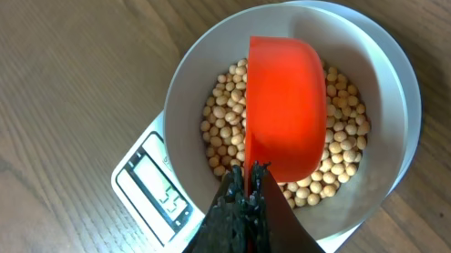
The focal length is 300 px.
Tell me how wide the scoop at pixel x=285, y=86 is. Reply in plain English.
=> Something like 29 millimeters.
How long is the scoop at pixel x=285, y=86? Reply in plain English.
=> Around 56 millimeters long.
Which of the two, the scale at pixel x=164, y=212 or the scoop at pixel x=285, y=86, is further from the camera? Reply in plain English.
=> It would be the scale.
i need the depth for the bowl at pixel x=344, y=45
Reply in plain English.
=> Approximately 162 millimeters.
How far is the scale at pixel x=164, y=212 located from the bowl at pixel x=344, y=45? Reply in plain English.
=> Around 171 millimeters, point to point.
